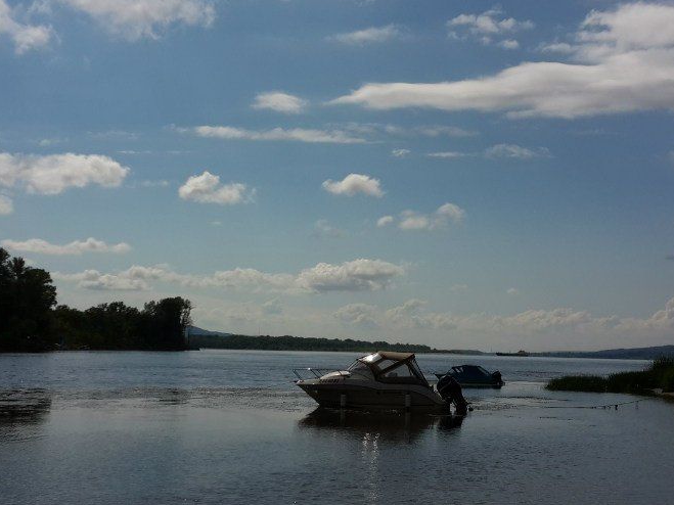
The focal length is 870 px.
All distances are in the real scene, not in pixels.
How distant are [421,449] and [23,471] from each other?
14.7m

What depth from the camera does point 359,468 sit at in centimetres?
2555

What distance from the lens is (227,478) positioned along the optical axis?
22.0m

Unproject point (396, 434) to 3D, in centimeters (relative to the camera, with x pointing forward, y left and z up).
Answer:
(3806, -259, -798)

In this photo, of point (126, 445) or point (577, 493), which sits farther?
point (126, 445)

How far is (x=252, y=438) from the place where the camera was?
33154 mm

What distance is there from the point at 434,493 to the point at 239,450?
9.78 meters

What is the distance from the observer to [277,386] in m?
77.3

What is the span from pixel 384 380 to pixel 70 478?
27.8 metres

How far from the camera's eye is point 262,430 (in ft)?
119

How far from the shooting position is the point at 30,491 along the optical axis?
19.5 m

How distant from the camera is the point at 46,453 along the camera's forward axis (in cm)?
2648

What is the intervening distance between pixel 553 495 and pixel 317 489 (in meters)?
5.53

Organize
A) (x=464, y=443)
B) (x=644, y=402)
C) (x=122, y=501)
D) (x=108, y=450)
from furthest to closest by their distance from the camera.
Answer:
(x=644, y=402), (x=464, y=443), (x=108, y=450), (x=122, y=501)

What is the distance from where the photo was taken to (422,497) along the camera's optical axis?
20.0 m

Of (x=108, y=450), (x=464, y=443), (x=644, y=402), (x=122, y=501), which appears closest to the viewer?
(x=122, y=501)

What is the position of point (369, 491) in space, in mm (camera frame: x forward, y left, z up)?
(20969, -788, -5744)

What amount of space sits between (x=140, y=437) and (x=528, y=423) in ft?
64.1

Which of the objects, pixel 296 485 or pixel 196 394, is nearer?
pixel 296 485

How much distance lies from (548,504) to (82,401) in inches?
1465

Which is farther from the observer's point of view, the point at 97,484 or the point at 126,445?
the point at 126,445

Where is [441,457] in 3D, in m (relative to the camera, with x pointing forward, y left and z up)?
(28.98, -3.47, -6.82)

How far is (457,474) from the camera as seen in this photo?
2433 cm
